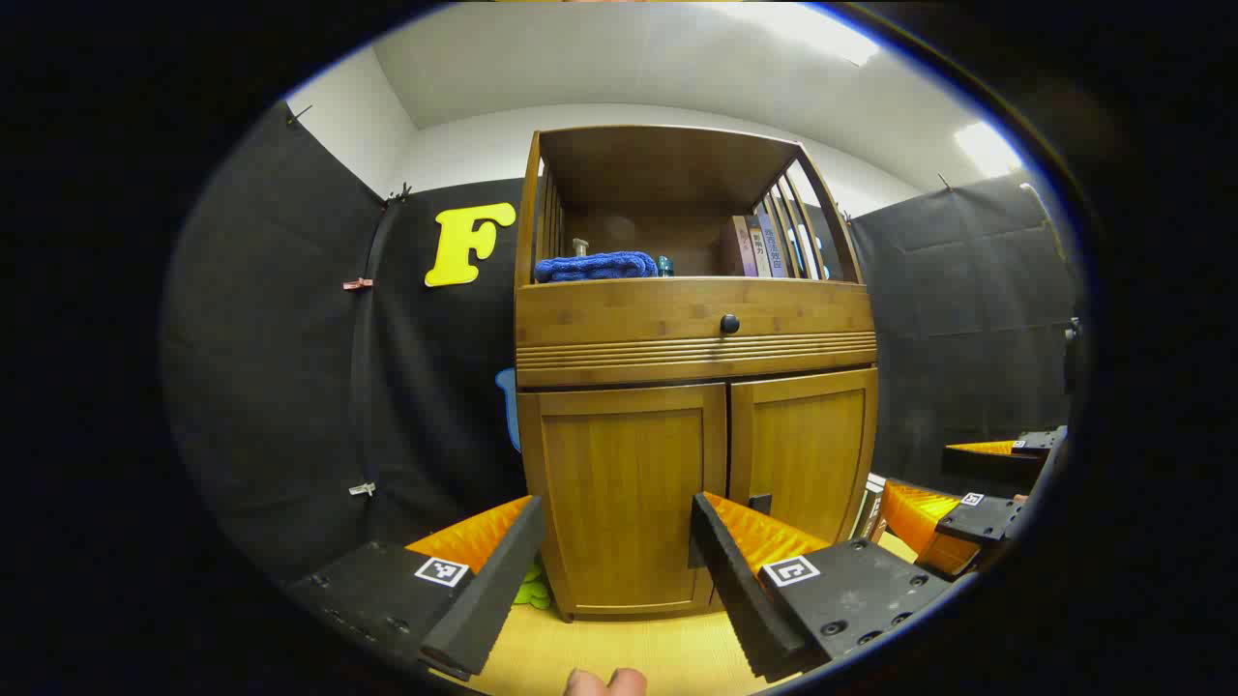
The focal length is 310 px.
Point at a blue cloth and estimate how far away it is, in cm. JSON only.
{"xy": [621, 264], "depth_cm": 45.0}
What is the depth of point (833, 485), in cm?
37.6
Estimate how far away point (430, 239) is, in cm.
81.9
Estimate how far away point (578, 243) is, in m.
0.672
